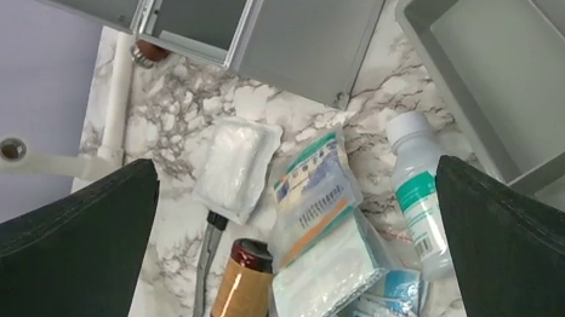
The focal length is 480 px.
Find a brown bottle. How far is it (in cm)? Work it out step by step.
Position in the image: (240, 309)
Edge pixels: (216, 298), (267, 314)
Size in the image = √((267 - 216)² + (314 - 298)²) = 53 px
Physical size ≈ 4.2 cm
Depth = focal length · physical size / size in the image = 480 · 4.2 / 53 = 38.0 cm
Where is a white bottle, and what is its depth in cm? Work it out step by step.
Position in the image: (417, 150)
Edge pixels: (411, 111), (431, 279)
Size in the image = √((431 - 411)² + (279 - 111)²) = 169 px
Physical size ≈ 10.1 cm
Depth = focal length · physical size / size in the image = 480 · 10.1 / 169 = 28.7 cm
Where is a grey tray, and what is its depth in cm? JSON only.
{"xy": [538, 12], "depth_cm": 26.6}
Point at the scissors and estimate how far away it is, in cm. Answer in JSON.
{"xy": [216, 223], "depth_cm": 46.7}
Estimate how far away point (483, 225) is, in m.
0.107
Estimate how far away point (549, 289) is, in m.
0.077
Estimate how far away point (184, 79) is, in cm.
58.8
